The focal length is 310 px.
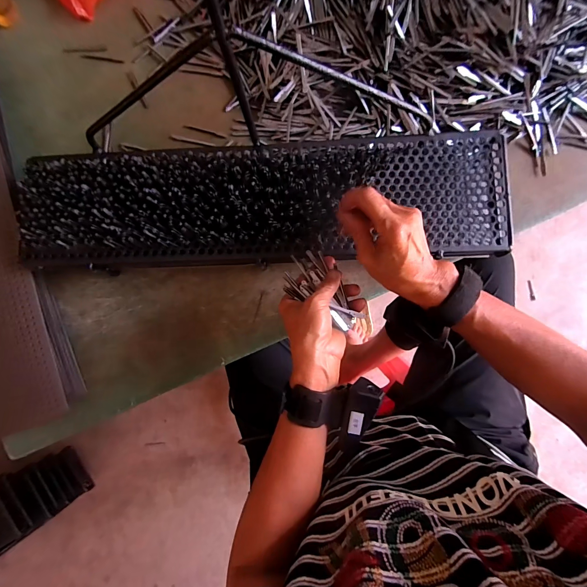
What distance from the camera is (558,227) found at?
3.168 ft

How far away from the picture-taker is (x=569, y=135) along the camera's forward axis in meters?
0.439

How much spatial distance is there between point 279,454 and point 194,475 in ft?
2.800

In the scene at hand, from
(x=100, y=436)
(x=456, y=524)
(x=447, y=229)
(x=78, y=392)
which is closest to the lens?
(x=456, y=524)

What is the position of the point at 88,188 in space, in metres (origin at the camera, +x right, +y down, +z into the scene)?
(-0.255, -0.130, 0.382)

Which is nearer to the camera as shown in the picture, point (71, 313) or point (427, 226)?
point (427, 226)

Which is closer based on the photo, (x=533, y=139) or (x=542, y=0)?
(x=542, y=0)

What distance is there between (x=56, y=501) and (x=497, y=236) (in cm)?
117.9

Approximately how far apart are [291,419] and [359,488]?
9.4 cm

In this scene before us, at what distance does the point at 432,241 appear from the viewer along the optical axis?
14.49 inches

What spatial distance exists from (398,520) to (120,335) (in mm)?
403

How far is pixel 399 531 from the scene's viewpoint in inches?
9.20

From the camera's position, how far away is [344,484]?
316 mm

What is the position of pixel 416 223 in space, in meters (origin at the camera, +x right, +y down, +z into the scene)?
(0.110, -0.062, 0.274)

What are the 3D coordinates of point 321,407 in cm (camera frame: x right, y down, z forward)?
(2.7, 11.0, 29.5)

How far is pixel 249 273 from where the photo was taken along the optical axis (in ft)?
1.453

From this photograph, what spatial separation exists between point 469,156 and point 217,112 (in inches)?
14.23

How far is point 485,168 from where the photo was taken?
366 millimetres

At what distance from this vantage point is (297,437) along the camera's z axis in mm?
296

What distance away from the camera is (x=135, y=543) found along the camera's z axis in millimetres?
960

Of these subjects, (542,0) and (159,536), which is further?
(159,536)

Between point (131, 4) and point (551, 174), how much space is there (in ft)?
2.288

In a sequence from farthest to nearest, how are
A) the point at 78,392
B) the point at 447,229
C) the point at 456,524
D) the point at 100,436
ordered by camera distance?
the point at 100,436 > the point at 78,392 > the point at 447,229 > the point at 456,524
